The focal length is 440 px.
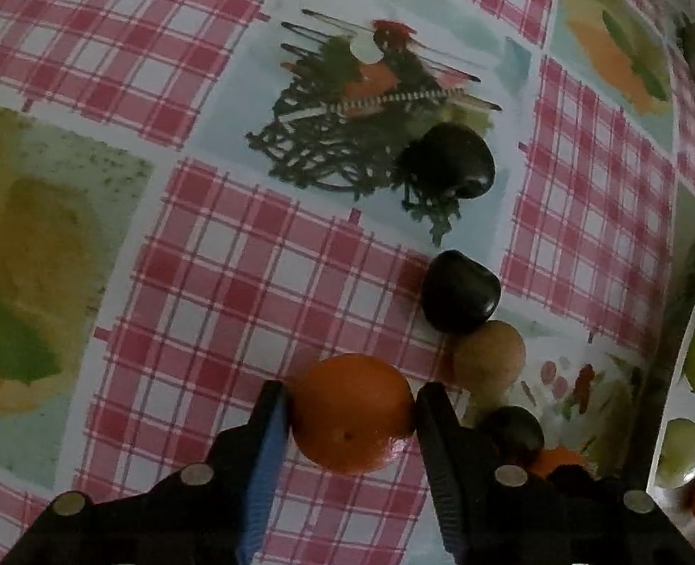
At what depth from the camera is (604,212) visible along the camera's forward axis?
18.4cm

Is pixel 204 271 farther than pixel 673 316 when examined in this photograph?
No

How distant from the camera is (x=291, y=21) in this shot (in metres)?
0.141

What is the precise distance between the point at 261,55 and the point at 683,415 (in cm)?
30.4

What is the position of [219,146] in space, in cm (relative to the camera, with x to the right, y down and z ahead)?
(-4.2, -4.4, 13.2)

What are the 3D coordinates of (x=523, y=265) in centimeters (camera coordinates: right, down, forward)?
(7.1, -0.7, 16.6)

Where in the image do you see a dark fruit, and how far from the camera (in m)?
(462, 291), 0.134 m

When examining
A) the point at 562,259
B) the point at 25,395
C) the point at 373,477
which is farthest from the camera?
the point at 562,259

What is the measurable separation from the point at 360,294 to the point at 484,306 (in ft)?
0.134

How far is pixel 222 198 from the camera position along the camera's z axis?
0.132 meters

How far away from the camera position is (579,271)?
17.6cm

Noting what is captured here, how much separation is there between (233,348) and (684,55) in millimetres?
391

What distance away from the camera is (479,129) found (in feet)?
0.534

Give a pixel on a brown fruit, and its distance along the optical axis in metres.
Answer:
[490, 360], 0.134 metres

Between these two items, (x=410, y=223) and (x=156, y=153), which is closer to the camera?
(x=156, y=153)

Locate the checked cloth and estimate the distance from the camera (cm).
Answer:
(228,289), 13.1 cm

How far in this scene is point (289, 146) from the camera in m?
0.140

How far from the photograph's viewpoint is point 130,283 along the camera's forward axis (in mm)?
122

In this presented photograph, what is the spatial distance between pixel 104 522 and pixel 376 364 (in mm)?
77

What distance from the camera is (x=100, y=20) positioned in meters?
0.119
